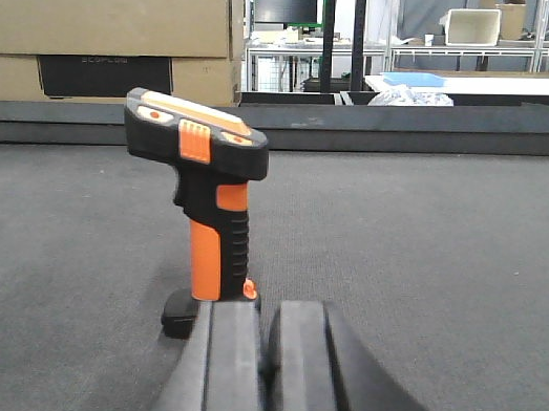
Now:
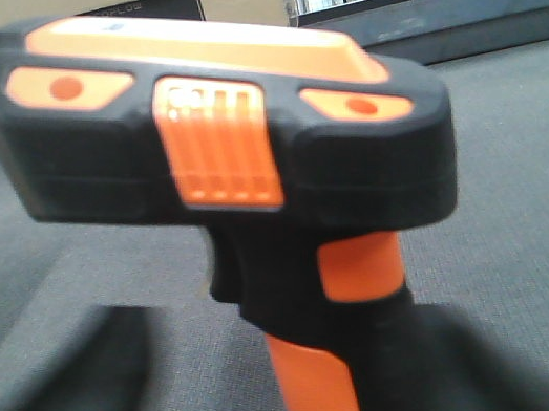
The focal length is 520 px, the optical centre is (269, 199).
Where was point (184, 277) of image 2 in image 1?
[133, 237]
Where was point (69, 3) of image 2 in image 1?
[74, 46]
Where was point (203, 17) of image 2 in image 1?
[171, 80]
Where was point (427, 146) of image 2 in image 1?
[257, 157]
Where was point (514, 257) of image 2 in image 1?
[320, 253]
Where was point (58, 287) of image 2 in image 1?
[45, 230]
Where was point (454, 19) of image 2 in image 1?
[342, 124]
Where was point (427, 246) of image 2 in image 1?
[279, 243]
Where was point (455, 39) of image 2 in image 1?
[341, 138]
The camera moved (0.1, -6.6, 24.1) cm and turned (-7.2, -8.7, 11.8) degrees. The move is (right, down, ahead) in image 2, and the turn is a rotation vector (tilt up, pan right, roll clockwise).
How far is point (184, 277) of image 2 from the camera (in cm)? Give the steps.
Same point in image 1: (133, 237)
Lens distortion: small
Without the rotation = (133, 237) rotated by (7.2, 8.7, -11.8) degrees = (218, 190)
Shift in y = 190 - 277 = -87 px
Pixels from centre = 190 - 199 = -9 px
Depth = (focal length · move down - pixels from centre · move ahead) / shift = (520 · (-6.6) - (-9) · 24.1) / (-87) = (-3432 - (-216.9)) / (-87) = -3215.1 / (-87) = 37.0 cm
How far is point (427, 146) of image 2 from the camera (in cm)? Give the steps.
Same point in image 1: (257, 157)
Lens distortion: small
Without the rotation = (257, 157) rotated by (7.2, 8.7, -11.8) degrees = (321, 85)
Shift in x = 321 - 427 = -106 px
Pixels from centre = 321 - 269 = 52 px
Depth = (focal length · move right - pixels from centre · move ahead) / shift = (520 · 0.1 - 52 · 24.1) / (-106) = (52 - 1253.2) / (-106) = -1201.2 / (-106) = 11.3 cm
